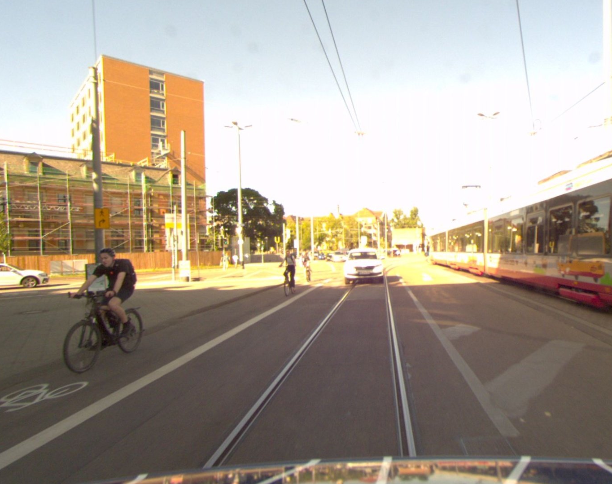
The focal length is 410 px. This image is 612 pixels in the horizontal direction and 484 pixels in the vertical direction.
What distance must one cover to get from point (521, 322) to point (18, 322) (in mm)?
12419

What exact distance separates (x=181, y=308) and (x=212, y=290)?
216 inches

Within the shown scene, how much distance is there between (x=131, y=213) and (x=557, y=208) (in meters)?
56.7

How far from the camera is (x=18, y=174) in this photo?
52.2 m

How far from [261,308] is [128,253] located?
43458 millimetres

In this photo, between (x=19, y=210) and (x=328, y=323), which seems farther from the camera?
(x=19, y=210)

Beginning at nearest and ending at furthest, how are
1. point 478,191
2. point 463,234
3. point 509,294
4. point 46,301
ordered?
point 509,294
point 46,301
point 463,234
point 478,191

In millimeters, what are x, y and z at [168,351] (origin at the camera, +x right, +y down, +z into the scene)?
(-2355, 1980, 7995)

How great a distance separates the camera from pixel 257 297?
16599mm

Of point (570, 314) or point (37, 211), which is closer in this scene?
point (570, 314)

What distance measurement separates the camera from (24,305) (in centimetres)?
1648

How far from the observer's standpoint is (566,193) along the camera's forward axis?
890cm

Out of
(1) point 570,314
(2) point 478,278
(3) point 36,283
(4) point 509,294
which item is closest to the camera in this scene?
(1) point 570,314

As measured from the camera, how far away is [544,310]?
869 cm

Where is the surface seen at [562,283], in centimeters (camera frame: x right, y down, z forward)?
(640, 105, 911)

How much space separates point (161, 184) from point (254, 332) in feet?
176

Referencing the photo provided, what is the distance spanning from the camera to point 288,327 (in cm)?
961

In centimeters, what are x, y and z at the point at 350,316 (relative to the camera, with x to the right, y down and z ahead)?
(119, 190, 1030)

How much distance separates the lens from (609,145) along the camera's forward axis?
13350 mm

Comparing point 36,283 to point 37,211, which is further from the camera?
point 37,211

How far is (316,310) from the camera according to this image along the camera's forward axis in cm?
1178

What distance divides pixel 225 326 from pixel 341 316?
110 inches

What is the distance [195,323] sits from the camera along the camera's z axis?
1075 centimetres
